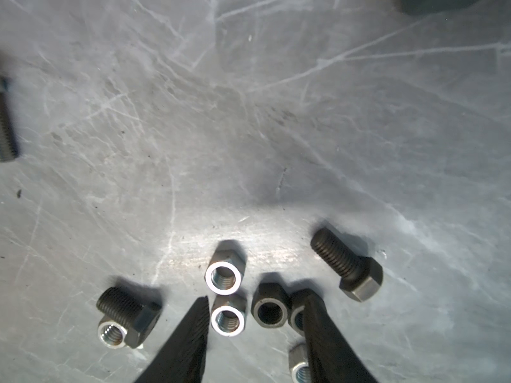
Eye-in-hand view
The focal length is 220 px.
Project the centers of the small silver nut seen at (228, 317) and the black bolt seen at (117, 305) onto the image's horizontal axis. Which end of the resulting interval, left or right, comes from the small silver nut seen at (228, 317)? right
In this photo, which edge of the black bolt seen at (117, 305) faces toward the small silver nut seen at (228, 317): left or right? right
